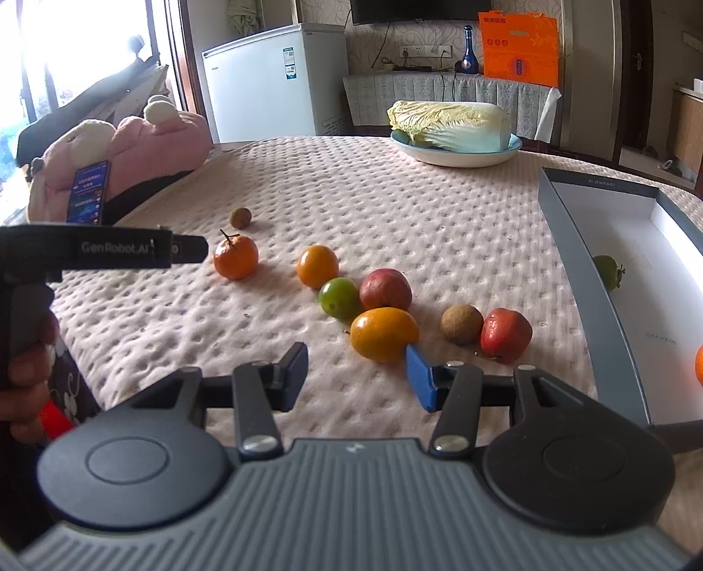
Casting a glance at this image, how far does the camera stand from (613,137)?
4.877ft

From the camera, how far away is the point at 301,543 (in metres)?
0.03

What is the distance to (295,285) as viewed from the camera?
253 mm

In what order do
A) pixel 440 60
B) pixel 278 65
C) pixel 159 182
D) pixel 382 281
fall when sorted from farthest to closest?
pixel 440 60 → pixel 278 65 → pixel 159 182 → pixel 382 281

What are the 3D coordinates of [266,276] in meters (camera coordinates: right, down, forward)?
(-0.077, 0.005, 0.268)

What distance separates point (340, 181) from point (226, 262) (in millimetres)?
215

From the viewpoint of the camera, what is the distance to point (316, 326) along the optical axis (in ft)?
0.71

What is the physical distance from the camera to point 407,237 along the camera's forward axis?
293mm

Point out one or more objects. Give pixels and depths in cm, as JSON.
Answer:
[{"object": "oval orange fruit", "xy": [384, 334], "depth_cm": 17.1}, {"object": "green fruit", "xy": [608, 271], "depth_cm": 18.9}, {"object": "red apple", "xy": [385, 290], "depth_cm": 19.8}, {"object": "grey box", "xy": [584, 281], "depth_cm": 18.5}]

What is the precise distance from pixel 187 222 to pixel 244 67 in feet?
6.02

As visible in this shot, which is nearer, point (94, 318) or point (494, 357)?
point (494, 357)

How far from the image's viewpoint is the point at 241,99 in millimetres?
1824

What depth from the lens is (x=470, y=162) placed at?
400 mm

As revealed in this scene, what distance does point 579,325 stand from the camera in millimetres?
185

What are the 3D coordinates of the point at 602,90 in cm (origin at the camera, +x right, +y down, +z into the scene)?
(152.0, -111.0, 135.2)

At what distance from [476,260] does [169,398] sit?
239mm

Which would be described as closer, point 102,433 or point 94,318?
point 102,433

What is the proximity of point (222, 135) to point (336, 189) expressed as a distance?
82.39 inches
